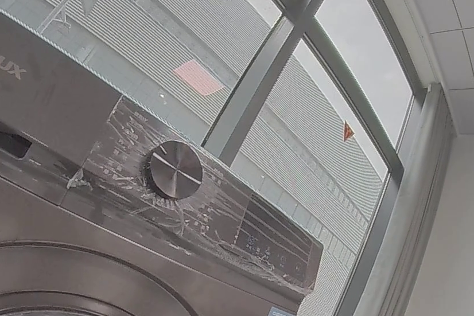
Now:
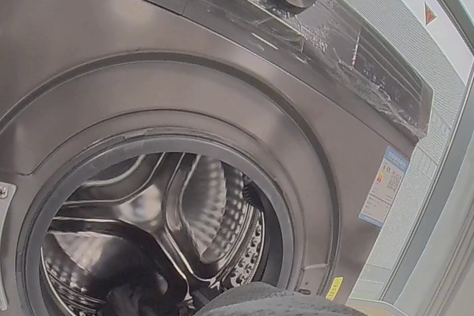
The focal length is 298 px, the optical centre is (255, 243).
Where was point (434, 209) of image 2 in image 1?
[346, 311]
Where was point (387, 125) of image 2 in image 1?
[270, 291]
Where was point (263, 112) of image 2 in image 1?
[142, 293]
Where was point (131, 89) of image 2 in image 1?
[10, 274]
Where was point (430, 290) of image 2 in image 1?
out of view
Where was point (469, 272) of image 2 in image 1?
out of view
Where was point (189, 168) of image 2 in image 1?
hidden
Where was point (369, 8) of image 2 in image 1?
[292, 126]
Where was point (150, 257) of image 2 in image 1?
out of view
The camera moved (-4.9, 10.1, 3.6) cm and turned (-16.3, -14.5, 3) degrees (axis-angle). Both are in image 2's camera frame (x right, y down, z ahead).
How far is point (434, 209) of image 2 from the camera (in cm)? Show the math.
Same point in image 1: (346, 311)
Lens distortion: too large to triangulate
Depth by eye: about 180.5 cm
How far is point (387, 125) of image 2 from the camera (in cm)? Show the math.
Same point in image 1: (270, 291)
Lens distortion: too large to triangulate
Depth by eye: about 36.2 cm
